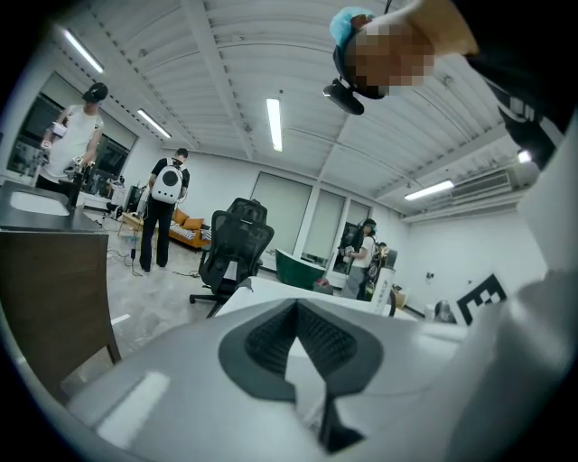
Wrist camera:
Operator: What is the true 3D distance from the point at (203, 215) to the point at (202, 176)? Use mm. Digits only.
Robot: 1167
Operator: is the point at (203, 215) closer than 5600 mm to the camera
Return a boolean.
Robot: True
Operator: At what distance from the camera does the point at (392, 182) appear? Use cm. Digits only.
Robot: 265.9
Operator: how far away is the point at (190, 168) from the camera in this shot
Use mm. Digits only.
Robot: 3334
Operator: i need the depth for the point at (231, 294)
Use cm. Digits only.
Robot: 106.2
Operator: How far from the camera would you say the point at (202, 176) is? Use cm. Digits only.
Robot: 335.6
